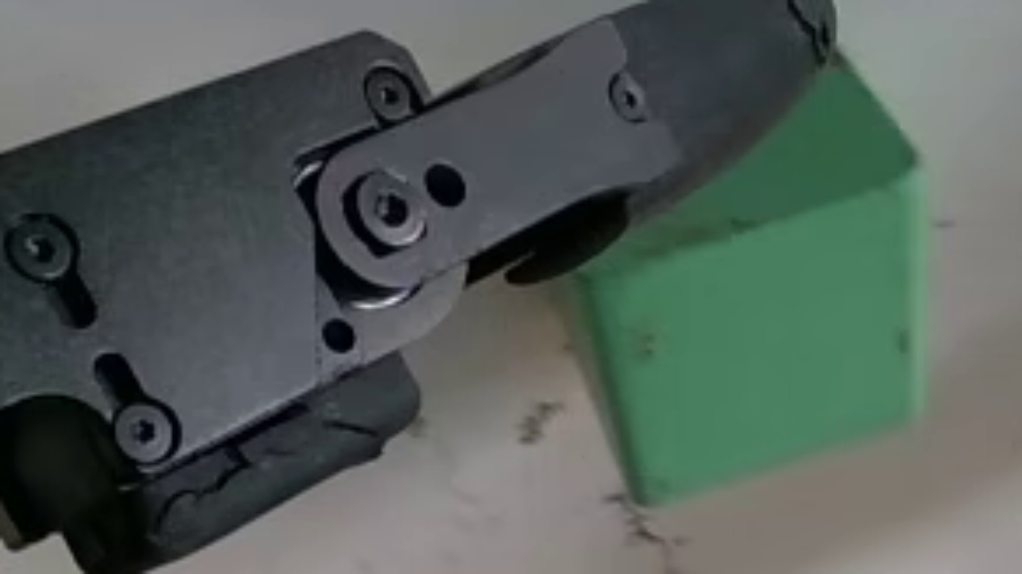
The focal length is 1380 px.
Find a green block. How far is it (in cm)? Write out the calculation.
Location: (754, 327)
Endpoints: (585, 341), (924, 228)
Size in pixels = √((924 − 585)² + (341 − 228)²) = 357 px
Physical size ≈ 4.5 cm
Depth = focal length × physical size / size in pixels = 1380 × 4.5 / 357 = 17.4 cm
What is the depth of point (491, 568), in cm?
27.9
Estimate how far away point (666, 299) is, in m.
0.171
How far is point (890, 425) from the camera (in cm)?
19.9
